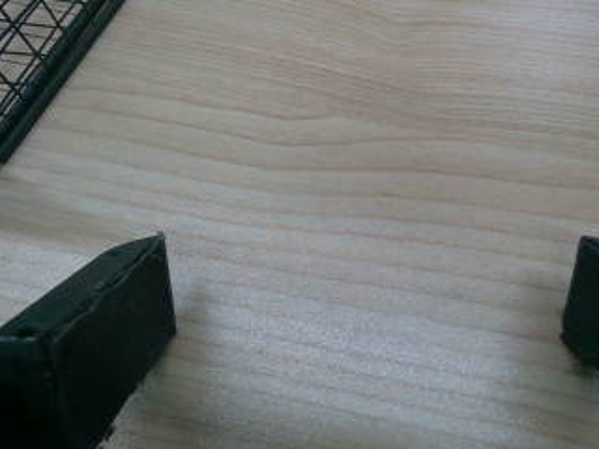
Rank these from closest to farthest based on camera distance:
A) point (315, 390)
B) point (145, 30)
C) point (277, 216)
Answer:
point (315, 390)
point (277, 216)
point (145, 30)

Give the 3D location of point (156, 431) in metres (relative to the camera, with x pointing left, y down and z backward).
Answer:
(0.030, 0.044, -0.089)

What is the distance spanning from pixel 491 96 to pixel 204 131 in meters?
0.09

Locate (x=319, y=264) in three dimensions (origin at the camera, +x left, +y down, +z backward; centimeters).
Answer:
(-0.5, 1.0, -10.3)

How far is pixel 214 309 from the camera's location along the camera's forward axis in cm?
10.0

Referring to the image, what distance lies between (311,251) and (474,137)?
0.06m

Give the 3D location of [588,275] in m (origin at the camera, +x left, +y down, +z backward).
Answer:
(-0.054, 0.010, -0.071)

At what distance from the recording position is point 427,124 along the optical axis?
0.12 metres

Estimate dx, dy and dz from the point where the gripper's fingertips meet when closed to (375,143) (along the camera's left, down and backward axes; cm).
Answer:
(-0.4, -3.0, -0.7)

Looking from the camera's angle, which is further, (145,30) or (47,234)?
(145,30)

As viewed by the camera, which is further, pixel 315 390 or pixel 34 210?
pixel 34 210

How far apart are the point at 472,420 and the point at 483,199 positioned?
2.20 inches

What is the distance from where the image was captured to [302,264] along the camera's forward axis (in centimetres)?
10.3

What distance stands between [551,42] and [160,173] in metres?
0.14

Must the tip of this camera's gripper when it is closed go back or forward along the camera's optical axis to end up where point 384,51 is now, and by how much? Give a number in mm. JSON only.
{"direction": "forward", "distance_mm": 24}

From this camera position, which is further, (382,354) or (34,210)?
(34,210)

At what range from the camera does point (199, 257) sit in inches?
4.19

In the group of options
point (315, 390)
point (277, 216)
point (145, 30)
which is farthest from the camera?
point (145, 30)

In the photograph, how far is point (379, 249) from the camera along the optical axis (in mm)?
103

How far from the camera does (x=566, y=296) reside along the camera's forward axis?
0.308 feet

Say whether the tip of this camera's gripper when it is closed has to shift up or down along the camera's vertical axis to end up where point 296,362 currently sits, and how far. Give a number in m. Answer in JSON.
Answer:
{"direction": "down", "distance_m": 0.025}

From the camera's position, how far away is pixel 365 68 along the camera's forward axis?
0.13 meters

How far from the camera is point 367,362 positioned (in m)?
0.09

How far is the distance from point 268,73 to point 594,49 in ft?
0.36

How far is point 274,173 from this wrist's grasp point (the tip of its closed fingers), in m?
0.03

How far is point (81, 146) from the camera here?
12.6 cm
